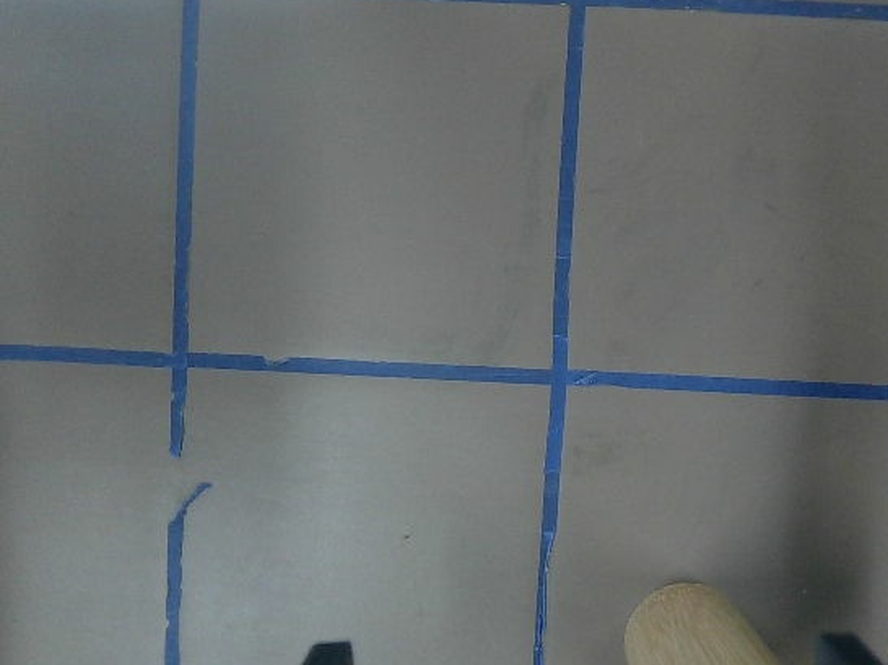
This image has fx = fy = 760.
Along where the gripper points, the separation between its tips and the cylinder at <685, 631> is 25.2 cm.
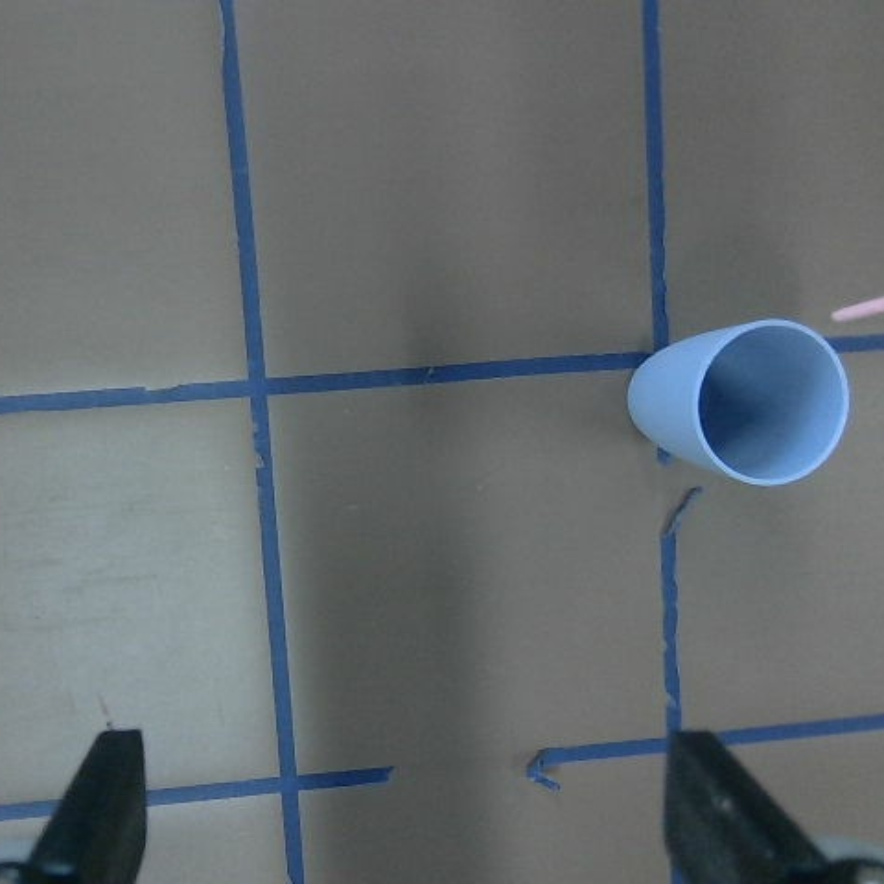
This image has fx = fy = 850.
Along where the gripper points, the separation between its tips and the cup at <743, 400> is 33.5 cm.
